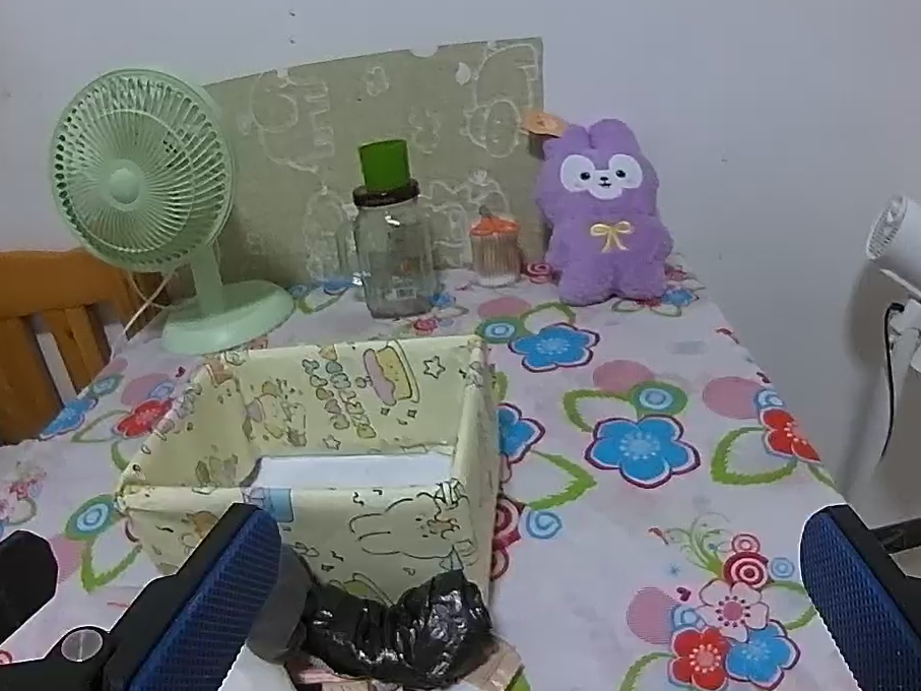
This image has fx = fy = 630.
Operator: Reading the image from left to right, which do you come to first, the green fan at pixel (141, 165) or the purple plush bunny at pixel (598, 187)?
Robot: The green fan
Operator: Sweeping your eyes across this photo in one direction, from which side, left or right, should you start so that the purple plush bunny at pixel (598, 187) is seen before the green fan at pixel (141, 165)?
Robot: Right
